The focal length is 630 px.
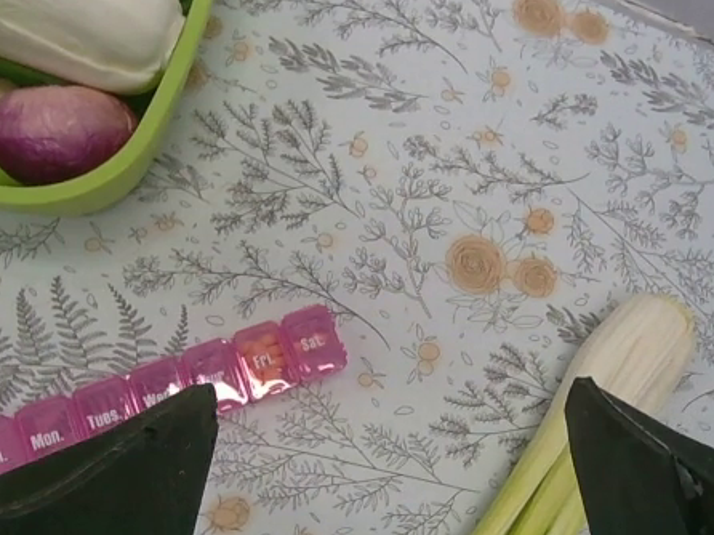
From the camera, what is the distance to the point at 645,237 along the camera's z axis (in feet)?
1.389

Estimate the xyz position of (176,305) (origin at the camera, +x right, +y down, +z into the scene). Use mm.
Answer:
(-104, 22, 371)

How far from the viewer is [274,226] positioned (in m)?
0.392

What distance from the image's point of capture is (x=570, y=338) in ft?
1.294

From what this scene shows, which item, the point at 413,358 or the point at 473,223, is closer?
the point at 413,358

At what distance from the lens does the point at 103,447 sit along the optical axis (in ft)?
0.337

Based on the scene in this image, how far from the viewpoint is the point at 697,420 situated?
1.275 feet

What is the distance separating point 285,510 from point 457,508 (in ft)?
0.324

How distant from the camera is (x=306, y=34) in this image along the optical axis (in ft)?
1.430

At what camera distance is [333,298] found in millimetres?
383

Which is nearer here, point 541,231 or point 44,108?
point 44,108

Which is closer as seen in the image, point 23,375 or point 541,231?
point 23,375

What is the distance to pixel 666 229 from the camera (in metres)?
0.427

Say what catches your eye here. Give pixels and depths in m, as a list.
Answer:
- pale leek (557,489): 0.334 m
- purple onion (53,130): 0.314 m

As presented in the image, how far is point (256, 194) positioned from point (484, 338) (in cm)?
16.7

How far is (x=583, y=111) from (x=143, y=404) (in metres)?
0.348

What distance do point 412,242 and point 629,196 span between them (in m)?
0.162

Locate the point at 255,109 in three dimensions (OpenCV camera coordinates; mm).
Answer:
(-64, -100, 414)
